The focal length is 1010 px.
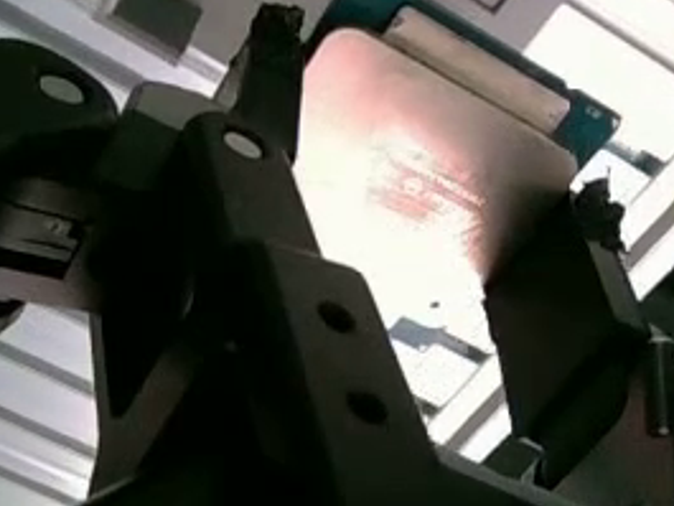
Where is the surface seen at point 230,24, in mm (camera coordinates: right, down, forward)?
(-39, -85, 372)

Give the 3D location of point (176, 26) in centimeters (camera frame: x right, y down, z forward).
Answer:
(-5.6, -7.9, 35.1)

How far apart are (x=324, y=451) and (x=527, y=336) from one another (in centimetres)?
7.7

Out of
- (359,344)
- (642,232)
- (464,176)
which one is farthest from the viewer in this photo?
(642,232)

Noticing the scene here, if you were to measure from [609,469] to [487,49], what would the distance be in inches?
2.33

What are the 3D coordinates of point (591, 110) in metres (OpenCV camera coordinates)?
(0.036, -0.020, 0.141)

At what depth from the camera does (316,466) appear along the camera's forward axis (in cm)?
7.2

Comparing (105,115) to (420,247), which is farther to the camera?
(420,247)

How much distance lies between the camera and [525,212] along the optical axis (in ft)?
0.50

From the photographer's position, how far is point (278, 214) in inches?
3.96

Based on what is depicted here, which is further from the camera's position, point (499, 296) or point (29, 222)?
point (499, 296)

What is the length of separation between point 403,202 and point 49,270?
0.06m

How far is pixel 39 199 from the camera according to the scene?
0.10 m

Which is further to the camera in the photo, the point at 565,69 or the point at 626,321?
the point at 565,69

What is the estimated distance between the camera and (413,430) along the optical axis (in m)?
0.08

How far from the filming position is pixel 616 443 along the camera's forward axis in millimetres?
112

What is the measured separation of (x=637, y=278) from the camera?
0.44 metres

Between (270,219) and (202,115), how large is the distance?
0.02 m

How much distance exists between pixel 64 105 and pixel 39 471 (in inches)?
17.92

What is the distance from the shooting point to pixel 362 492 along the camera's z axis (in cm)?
7.1

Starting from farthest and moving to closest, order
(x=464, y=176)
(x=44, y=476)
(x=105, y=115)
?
(x=44, y=476)
(x=464, y=176)
(x=105, y=115)

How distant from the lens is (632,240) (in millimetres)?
425
